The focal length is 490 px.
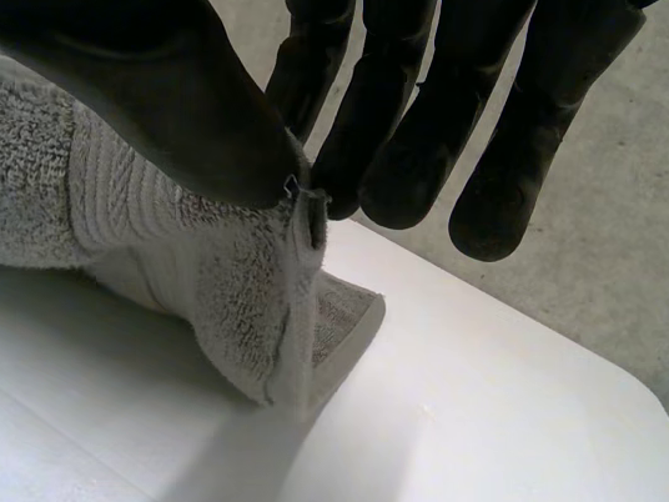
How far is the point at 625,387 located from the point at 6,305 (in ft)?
2.092

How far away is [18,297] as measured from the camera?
0.911ft

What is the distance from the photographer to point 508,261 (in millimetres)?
670

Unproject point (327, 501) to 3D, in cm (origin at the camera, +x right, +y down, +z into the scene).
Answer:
(-0.3, 12.4, 24.1)

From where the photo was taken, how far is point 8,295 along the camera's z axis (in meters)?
0.276

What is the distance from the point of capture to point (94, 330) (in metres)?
0.281

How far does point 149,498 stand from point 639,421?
1.669ft

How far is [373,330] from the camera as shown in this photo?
0.421 m

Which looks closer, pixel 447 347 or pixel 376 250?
pixel 447 347

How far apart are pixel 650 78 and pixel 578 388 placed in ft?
1.211

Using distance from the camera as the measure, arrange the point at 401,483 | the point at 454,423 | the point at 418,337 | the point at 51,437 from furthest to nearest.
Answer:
the point at 418,337, the point at 454,423, the point at 401,483, the point at 51,437

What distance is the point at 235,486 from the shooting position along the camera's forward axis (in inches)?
8.97

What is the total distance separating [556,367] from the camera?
1.781 ft

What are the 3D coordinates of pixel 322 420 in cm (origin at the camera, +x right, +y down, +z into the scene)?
(-0.7, 10.2, 29.4)

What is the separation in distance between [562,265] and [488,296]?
103 millimetres

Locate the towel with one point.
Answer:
[124, 225]

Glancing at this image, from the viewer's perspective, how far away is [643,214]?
606 millimetres

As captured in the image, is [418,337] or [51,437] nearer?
[51,437]
